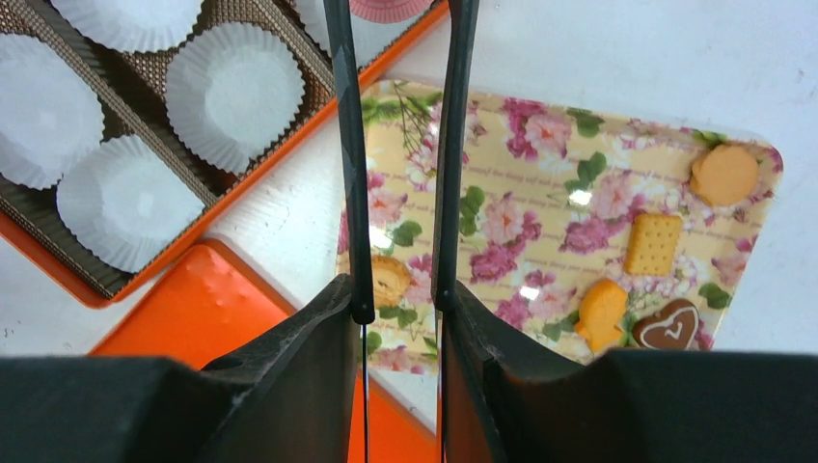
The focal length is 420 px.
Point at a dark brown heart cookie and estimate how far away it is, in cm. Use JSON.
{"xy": [666, 330], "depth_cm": 32.3}
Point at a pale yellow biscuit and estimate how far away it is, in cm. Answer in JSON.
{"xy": [657, 229], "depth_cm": 29.9}
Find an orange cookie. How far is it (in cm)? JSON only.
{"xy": [725, 169], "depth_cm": 28.3}
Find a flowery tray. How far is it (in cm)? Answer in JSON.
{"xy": [569, 169], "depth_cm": 29.5}
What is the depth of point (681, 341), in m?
0.33
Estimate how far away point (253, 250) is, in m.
0.32
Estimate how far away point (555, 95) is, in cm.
28.5
